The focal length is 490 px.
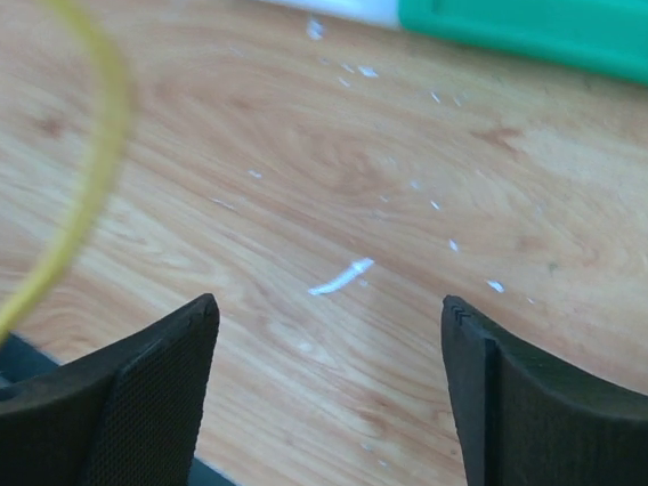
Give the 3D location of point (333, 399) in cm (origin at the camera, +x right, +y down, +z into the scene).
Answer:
(0.5, 7.3, 22.8)

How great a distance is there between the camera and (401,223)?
234 millimetres

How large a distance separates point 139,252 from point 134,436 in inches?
7.72

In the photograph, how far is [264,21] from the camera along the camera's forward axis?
0.910 ft

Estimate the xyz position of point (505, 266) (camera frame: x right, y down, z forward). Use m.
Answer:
(0.082, 0.011, 0.216)

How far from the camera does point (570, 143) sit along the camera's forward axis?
0.711ft

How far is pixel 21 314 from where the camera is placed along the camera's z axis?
0.953 ft

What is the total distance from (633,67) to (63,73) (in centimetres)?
31.4

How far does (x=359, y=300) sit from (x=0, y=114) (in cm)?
26.6

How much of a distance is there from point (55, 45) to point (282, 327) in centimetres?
23.9

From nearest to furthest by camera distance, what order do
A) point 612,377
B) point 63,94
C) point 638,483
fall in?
point 638,483
point 612,377
point 63,94

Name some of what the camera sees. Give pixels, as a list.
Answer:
- blurred yellow strand [88,179]

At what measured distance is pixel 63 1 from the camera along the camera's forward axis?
0.325m

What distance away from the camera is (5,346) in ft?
0.964

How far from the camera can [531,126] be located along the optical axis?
223 millimetres

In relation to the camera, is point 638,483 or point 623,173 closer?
point 638,483

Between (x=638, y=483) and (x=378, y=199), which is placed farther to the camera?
(x=378, y=199)

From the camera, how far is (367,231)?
238 mm
